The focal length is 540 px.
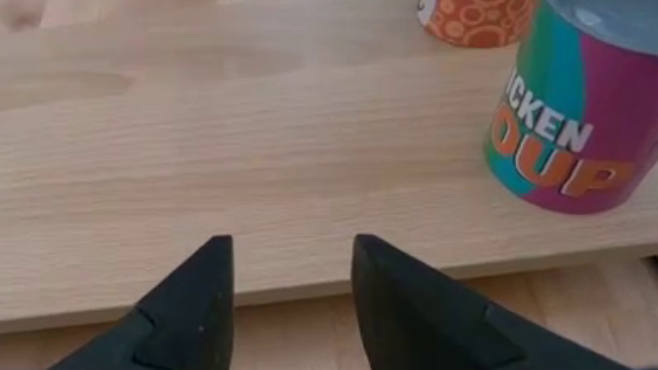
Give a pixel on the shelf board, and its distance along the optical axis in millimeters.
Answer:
(217, 139), 264 millimeters

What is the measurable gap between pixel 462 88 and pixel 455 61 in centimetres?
2.0

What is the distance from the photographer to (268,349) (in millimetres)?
244

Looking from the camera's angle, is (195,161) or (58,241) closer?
(58,241)

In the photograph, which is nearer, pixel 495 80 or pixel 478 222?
pixel 478 222

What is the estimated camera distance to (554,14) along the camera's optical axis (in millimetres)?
189

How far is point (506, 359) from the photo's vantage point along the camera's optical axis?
0.064m

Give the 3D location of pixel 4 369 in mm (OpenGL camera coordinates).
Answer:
(-151, -86, -232)

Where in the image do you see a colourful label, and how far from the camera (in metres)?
(609, 73), 0.186 metres

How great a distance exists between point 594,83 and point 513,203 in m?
0.069

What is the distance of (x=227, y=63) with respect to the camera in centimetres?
29.8

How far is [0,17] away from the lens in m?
0.401

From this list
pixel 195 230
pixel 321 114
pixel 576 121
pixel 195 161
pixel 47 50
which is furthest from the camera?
pixel 47 50

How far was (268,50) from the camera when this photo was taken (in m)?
0.306

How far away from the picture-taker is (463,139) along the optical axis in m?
0.268

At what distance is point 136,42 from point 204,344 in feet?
0.937

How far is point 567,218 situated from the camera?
0.242 metres

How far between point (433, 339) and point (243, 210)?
0.561ft

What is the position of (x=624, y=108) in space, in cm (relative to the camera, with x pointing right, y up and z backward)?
(9.8, 2.6, -19.6)
